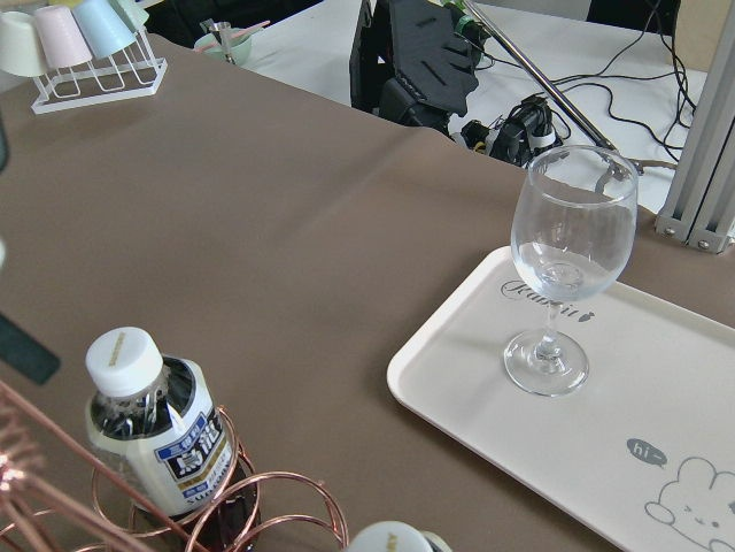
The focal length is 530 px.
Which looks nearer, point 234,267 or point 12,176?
point 234,267

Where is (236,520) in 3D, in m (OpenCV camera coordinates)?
(-0.086, 0.159, 0.343)

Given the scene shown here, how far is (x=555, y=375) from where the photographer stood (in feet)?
1.473

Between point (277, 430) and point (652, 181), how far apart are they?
25.15 inches

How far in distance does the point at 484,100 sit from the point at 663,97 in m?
0.312

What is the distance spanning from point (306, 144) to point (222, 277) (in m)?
0.271

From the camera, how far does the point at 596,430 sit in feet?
1.358

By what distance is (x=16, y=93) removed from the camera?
1.045 meters

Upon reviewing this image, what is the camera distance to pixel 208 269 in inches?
23.85

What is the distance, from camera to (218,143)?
2.640 feet

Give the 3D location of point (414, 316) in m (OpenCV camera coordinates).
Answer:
(0.044, 0.042, 0.519)

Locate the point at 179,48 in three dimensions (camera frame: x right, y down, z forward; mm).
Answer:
(-391, -466, 1097)

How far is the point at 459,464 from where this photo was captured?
1.348ft

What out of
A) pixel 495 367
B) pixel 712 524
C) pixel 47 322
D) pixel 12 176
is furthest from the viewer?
pixel 12 176

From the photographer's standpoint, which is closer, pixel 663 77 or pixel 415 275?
pixel 415 275

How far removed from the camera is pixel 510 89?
1027 mm

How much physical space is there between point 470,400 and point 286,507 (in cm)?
16.9

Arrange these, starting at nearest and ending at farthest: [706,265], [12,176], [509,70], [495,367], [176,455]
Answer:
[176,455], [495,367], [706,265], [12,176], [509,70]

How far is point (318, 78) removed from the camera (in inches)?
45.53

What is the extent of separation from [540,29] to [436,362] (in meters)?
1.016

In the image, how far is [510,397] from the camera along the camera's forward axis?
443 millimetres

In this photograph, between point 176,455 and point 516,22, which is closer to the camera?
point 176,455

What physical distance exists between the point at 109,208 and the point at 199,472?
53.3 cm
